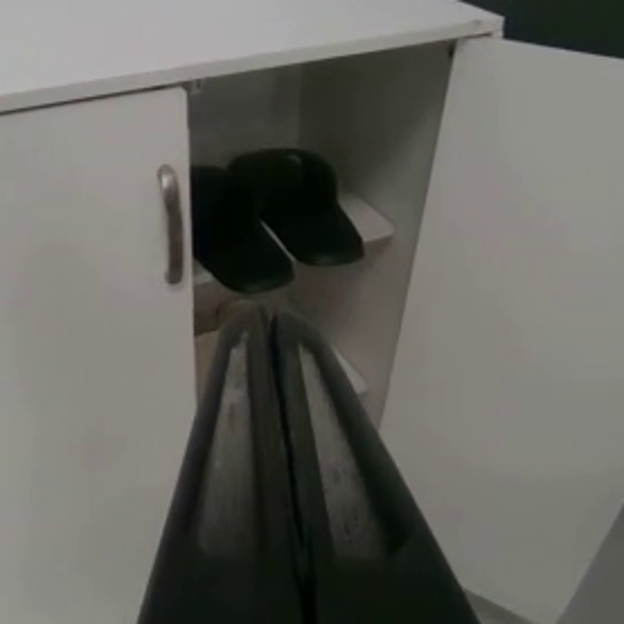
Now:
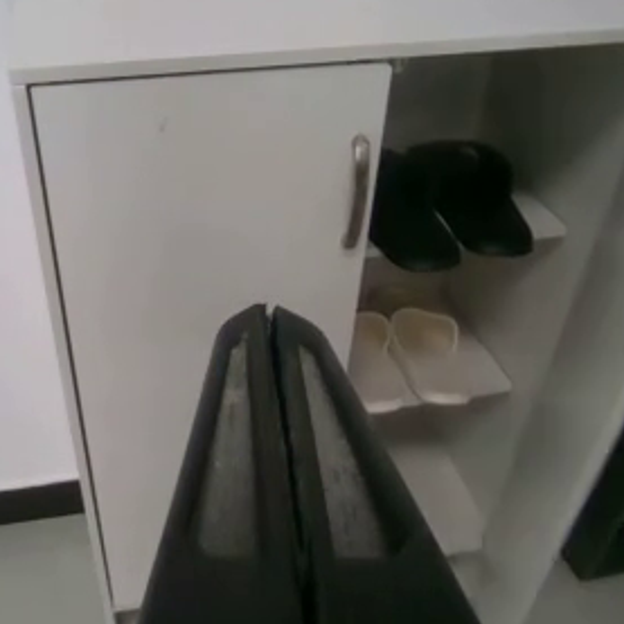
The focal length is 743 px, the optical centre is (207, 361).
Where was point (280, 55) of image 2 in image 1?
[60, 89]
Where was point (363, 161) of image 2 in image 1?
[173, 191]
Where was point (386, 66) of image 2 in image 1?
[180, 90]
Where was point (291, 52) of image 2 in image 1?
[72, 86]
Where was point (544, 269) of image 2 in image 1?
[378, 270]
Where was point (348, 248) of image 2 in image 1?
[172, 283]
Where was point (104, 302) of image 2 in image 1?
out of view
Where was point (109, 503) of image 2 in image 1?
out of view
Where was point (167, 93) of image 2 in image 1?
out of view
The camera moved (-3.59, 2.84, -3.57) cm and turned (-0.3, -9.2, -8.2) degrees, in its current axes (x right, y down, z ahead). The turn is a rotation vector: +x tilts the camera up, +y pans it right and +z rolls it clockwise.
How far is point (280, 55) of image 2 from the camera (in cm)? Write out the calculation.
Match in image 1: (60, 89)
Lens distortion: small
Without the rotation = (60, 89) rotated by (0.3, 9.2, 8.2) degrees = (220, 79)
Disparity in x = 220 − 280 = -60 px
Pixels from centre = 220 − 207 = 13 px
Depth = (focal length × move right − pixels from centre × move ahead) / disparity = (743 × (-3.59) − 13 × (-3.57)) / (-60) = (-2667.37 − (-46.41)) / (-60) = -2620.96 / (-60) = 43.7 cm
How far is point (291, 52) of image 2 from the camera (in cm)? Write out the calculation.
Match in image 1: (72, 86)
Lens distortion: small
Without the rotation = (72, 86) rotated by (0.3, 9.2, 8.2) degrees = (232, 77)
Disparity in x = 232 − 291 = -59 px
Pixels from centre = 232 − 207 = 25 px
Depth = (focal length × move right − pixels from centre × move ahead) / disparity = (743 × (-3.59) − 25 × (-3.57)) / (-59) = (-2667.37 − (-89.25)) / (-59) = -2578.12 / (-59) = 43.7 cm
